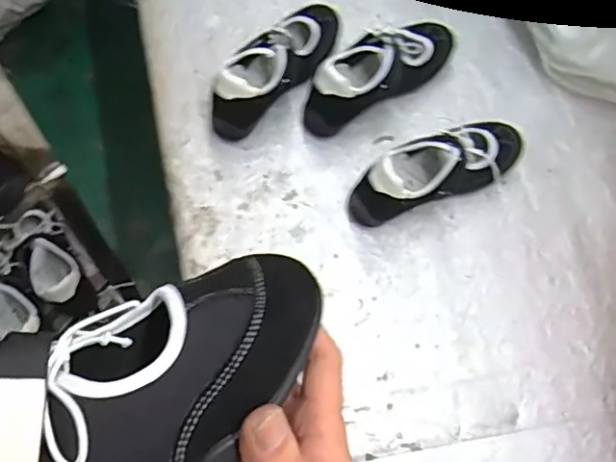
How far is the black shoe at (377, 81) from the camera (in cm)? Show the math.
Edge pixels: (303, 116), (452, 32)
Real size across the view ≈ 22.6 cm
Size in pixels = √((452 − 303)² + (116 − 32)²) = 171 px
Focal length ≈ 570 px
Distance = focal length × real size ÷ size in pixels = 570 × 22.6 ÷ 171 = 75.3 cm
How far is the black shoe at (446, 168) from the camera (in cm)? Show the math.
Edge pixels: (348, 200), (522, 138)
Real size across the view ≈ 23.2 cm
Size in pixels = √((522 − 348)² + (200 − 138)²) = 185 px
Distance = focal length × real size ÷ size in pixels = 570 × 23.2 ÷ 185 = 71.5 cm
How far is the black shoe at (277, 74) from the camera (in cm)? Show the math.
Edge pixels: (211, 125), (336, 11)
Real size across the view ≈ 22.4 cm
Size in pixels = √((336 − 211)² + (125 − 11)²) = 169 px
Distance = focal length × real size ÷ size in pixels = 570 × 22.4 ÷ 169 = 75.6 cm
